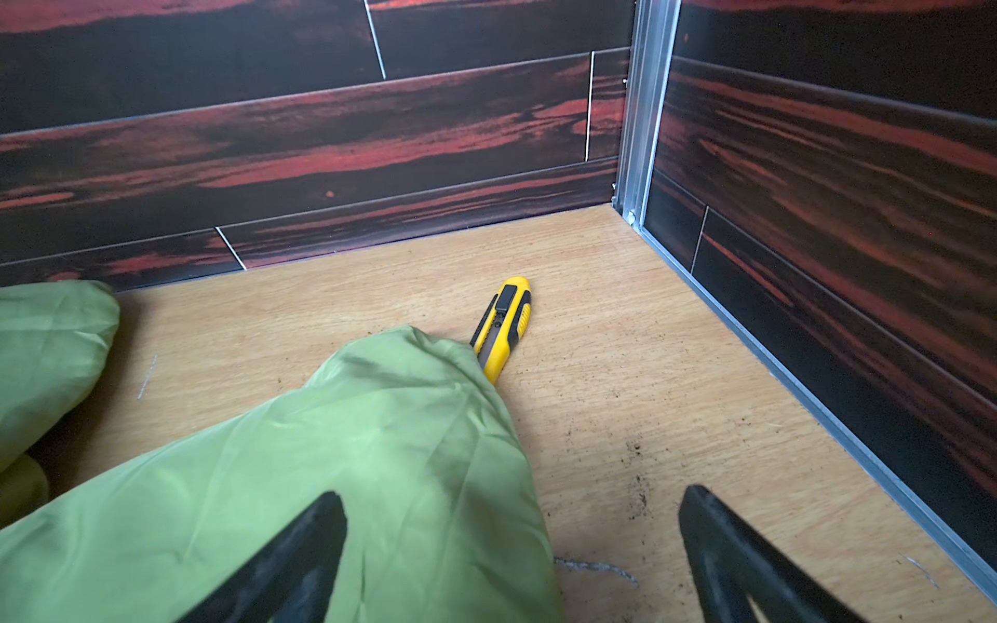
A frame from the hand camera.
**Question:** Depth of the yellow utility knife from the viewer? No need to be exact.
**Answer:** 276 millimeters

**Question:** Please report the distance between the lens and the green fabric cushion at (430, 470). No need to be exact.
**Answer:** 162 millimeters

